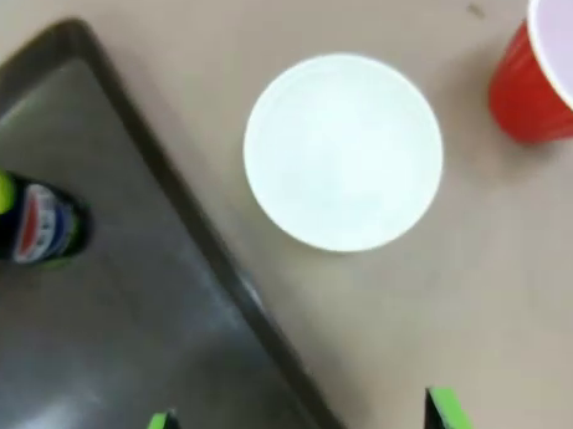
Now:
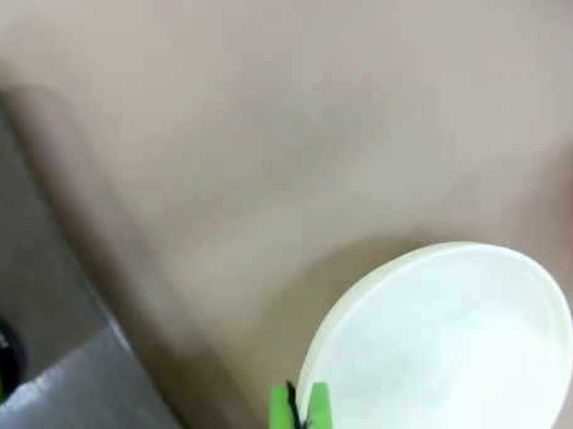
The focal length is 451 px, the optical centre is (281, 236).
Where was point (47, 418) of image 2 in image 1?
[104, 273]
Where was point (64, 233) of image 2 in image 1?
[132, 132]
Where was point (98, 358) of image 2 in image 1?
[151, 214]
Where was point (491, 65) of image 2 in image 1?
[396, 18]
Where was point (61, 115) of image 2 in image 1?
[133, 62]
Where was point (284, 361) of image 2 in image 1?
hidden
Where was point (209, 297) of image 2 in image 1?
[230, 163]
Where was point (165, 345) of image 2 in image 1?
[200, 199]
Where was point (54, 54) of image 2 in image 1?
[127, 28]
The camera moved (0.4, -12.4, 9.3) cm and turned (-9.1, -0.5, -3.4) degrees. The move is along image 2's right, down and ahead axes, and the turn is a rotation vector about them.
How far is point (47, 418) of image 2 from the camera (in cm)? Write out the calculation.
Match in image 1: (104, 273)
Lens distortion: too large to triangulate
Depth: about 20.2 cm
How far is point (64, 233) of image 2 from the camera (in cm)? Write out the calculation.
Match in image 1: (132, 132)
Lens distortion: too large to triangulate
Depth: about 19.1 cm
